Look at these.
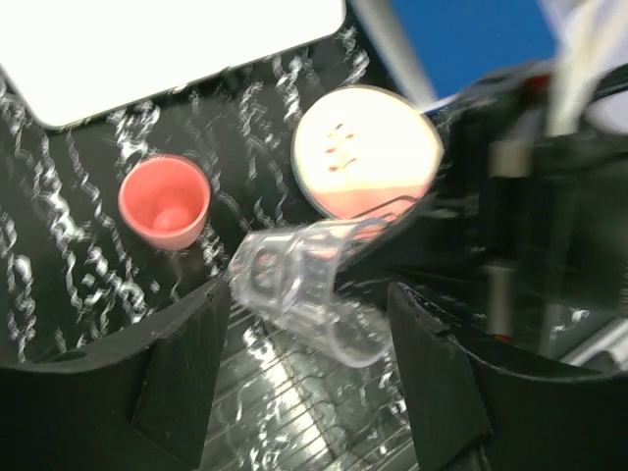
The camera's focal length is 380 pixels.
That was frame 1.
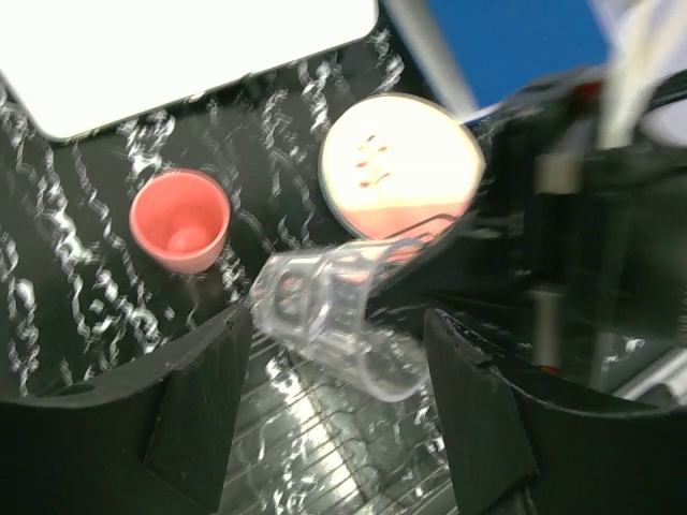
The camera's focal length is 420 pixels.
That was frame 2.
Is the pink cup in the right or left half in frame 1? Left.
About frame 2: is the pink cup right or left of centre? Left.
